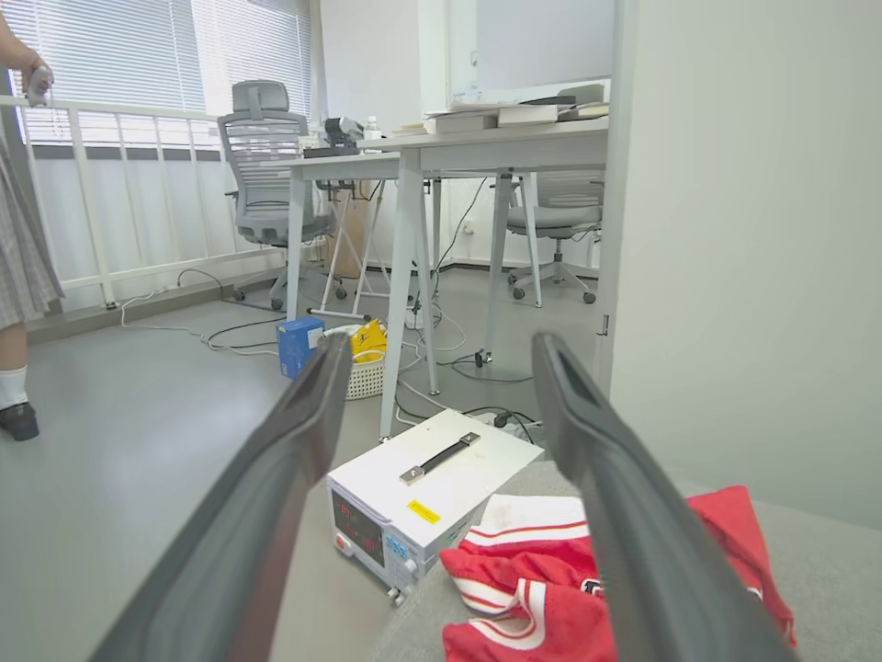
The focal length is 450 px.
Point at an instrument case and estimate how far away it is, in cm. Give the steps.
Position in the image: (434, 477)
Endpoints: (347, 555), (477, 418)
Size in the image = sqrt((477 - 347)^2 + (555 - 418)^2) = 189 px
True size ≈ 36.6 cm
Depth = focal length * true size / size in the image = 450 * 36.6 / 189 = 87.1 cm
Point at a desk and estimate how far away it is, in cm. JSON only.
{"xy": [480, 142], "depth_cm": 87.4}
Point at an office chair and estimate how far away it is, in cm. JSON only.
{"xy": [262, 155], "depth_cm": 227.6}
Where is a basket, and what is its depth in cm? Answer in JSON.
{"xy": [367, 373], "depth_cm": 144.2}
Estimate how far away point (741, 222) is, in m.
0.56
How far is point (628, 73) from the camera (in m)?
0.58
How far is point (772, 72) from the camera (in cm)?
49.5
